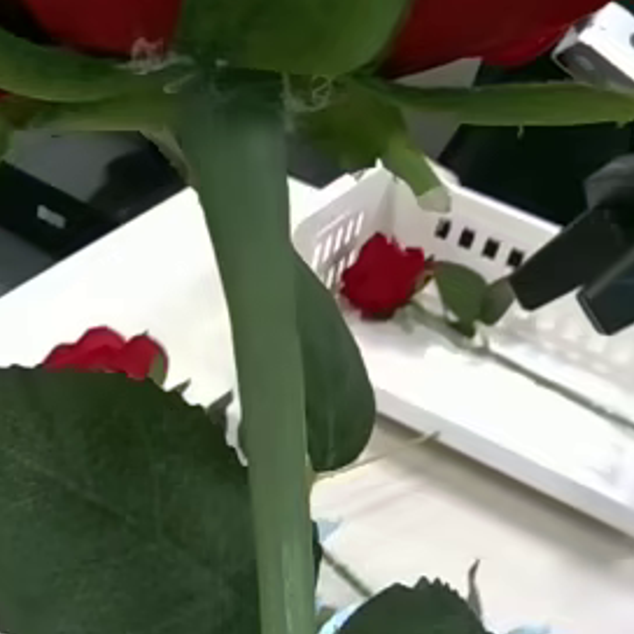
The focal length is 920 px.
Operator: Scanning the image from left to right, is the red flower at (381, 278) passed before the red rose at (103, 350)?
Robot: no
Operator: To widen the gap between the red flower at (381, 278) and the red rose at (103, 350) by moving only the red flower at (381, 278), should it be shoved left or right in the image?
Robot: right
